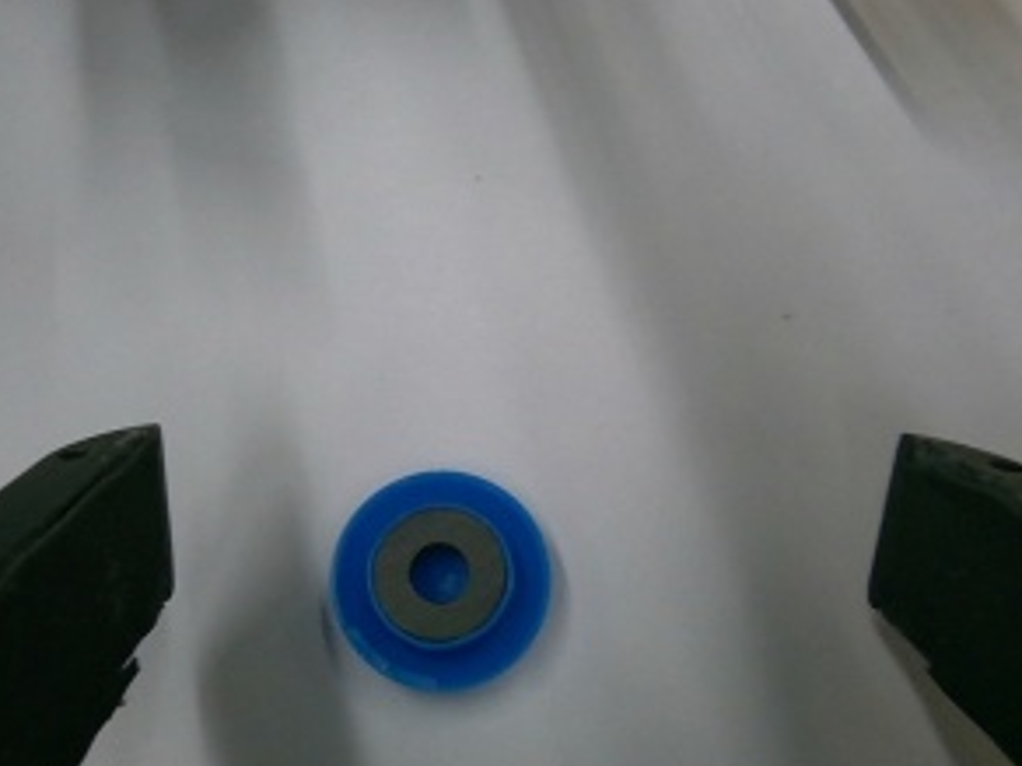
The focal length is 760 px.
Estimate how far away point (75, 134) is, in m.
0.146
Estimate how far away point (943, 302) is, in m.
0.124
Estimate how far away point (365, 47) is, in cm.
15.3
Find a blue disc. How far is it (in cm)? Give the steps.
Position in the image: (442, 599)
Edge pixels: (334, 582), (551, 582)
Size in the image = 551 - 334 = 217 px
Real size ≈ 2.8 cm
Distance = focal length · real size / size in the image = 760 · 2.8 / 217 = 9.8 cm
